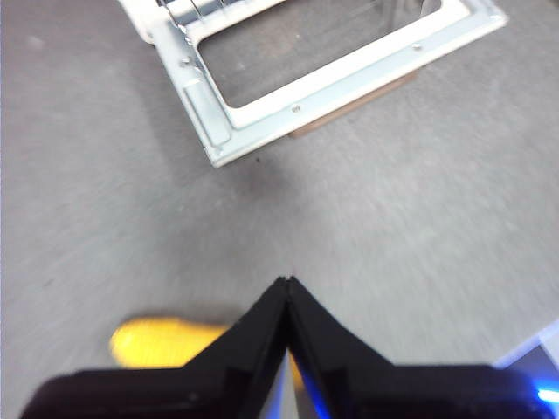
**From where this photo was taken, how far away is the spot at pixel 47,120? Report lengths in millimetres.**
I'd estimate 394 mm.

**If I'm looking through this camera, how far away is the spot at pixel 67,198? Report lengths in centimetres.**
Close to 37.1 cm.

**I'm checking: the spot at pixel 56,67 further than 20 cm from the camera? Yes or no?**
yes

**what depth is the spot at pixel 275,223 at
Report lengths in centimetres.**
About 35.5 cm.

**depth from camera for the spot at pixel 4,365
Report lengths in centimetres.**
It's about 33.4 cm away.

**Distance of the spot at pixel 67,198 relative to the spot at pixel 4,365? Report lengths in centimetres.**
The distance is about 15.1 cm.

